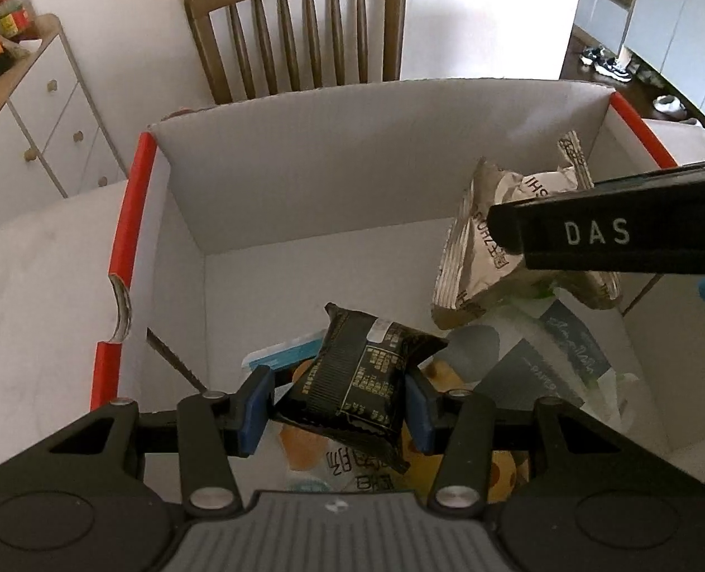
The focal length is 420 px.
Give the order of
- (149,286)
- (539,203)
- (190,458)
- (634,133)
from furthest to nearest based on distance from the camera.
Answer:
(634,133), (149,286), (539,203), (190,458)

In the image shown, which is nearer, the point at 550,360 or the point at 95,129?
the point at 550,360

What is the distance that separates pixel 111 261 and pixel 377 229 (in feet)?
0.586

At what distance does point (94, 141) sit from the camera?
776 millimetres

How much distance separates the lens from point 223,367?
23.1cm

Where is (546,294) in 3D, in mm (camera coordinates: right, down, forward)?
(96, 4, 192)

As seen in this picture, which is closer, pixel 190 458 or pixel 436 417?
pixel 190 458

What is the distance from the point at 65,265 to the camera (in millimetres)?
274

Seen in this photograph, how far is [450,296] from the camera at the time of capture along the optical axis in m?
0.200

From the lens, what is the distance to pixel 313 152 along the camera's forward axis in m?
0.219

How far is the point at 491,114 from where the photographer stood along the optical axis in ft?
0.702

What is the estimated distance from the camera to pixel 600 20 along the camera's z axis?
1.846 meters

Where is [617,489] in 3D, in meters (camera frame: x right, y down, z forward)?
(0.046, 0.035, 0.055)

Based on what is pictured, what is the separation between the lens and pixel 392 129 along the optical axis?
21.5 cm

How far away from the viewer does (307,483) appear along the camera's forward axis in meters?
0.186

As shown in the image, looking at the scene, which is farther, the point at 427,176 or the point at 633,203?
the point at 427,176

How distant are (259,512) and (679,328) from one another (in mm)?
237

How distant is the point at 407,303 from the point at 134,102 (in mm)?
916

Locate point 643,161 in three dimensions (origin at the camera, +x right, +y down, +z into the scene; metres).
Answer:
(0.170, -0.070, 0.191)

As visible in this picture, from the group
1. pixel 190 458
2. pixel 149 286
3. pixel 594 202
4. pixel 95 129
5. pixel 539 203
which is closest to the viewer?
pixel 190 458

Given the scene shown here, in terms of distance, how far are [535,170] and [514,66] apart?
990mm

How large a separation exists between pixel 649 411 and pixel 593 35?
2.790m

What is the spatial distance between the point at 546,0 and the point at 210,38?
0.859 m
